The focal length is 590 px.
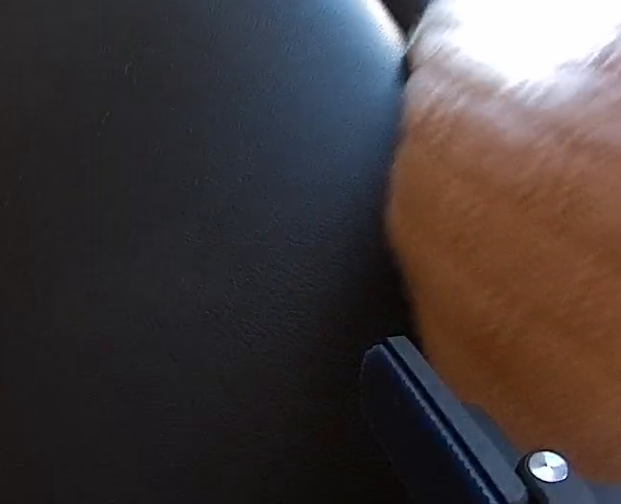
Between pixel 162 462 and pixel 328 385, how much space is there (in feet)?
0.20

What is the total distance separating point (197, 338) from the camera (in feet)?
0.65

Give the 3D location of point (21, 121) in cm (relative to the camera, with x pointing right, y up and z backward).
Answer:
(-12.1, 5.4, -22.1)

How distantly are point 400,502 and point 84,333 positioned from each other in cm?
12.5

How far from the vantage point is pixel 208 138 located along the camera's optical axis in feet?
0.77

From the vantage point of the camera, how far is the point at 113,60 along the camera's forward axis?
0.802ft

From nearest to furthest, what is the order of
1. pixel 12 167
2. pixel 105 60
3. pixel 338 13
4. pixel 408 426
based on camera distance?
pixel 408 426, pixel 12 167, pixel 105 60, pixel 338 13

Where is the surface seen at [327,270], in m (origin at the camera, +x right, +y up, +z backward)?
(0.007, -0.007, -0.220)

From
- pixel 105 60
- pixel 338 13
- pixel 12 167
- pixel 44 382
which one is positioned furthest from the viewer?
pixel 338 13

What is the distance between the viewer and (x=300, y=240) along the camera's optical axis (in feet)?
0.73

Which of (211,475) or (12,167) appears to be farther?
(12,167)

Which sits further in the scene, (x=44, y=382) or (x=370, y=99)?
(x=370, y=99)

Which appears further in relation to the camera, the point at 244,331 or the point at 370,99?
the point at 370,99

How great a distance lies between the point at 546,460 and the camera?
89mm

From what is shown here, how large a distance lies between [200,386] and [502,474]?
12.6cm

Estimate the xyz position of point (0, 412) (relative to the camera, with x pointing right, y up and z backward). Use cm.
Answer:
(-9.9, -5.8, -17.1)

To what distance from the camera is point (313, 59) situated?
268mm

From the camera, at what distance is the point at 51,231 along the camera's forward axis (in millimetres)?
203

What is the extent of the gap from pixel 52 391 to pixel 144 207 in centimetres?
7.8

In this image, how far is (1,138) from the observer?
0.707ft

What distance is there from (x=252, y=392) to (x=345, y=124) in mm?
122

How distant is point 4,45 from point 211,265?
150 millimetres

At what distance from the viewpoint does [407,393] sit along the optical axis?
109mm
